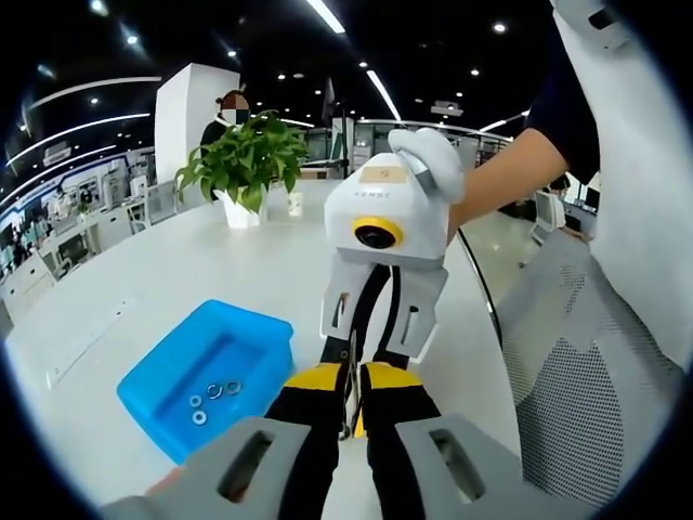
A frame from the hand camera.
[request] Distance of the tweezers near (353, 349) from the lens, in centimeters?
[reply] 15.4
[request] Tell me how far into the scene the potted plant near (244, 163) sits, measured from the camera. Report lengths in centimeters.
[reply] 45.8
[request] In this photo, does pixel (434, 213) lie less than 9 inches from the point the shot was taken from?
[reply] Yep
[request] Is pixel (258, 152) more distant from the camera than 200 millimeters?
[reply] Yep
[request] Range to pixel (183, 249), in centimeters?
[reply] 49.6
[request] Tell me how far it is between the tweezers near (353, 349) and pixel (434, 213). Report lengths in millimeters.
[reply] 105
